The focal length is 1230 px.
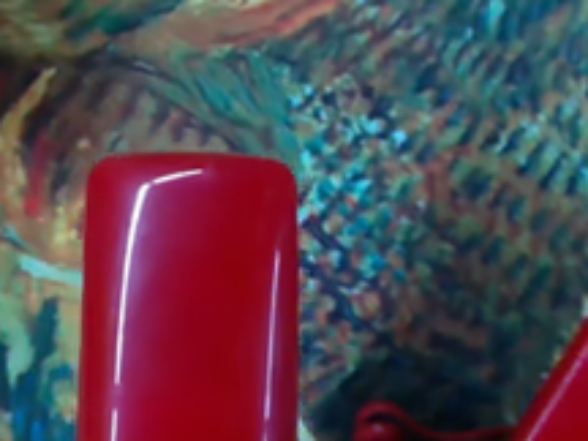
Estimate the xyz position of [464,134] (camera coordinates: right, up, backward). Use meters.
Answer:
(0.053, 0.027, -0.387)

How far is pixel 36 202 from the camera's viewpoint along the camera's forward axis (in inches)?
14.64

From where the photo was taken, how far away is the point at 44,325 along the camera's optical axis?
37.0 cm

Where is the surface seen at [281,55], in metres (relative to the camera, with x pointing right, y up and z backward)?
(-0.004, 0.051, -0.383)

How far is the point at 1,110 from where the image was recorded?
1.221ft

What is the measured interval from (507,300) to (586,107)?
2.58 inches

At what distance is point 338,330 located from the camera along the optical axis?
0.379 m

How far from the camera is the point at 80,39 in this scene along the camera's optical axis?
1.234 feet

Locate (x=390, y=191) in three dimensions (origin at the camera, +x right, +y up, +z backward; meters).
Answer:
(0.030, 0.009, -0.383)

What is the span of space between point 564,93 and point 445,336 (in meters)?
0.085

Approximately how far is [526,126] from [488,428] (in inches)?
3.70

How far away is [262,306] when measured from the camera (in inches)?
6.70

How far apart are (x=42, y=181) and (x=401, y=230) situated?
112 mm

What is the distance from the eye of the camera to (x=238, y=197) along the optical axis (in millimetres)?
173

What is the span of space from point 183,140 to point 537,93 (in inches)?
4.39

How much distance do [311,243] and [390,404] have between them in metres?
0.054

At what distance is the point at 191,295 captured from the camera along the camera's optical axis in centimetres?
16.9

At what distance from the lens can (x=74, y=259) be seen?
0.372 metres
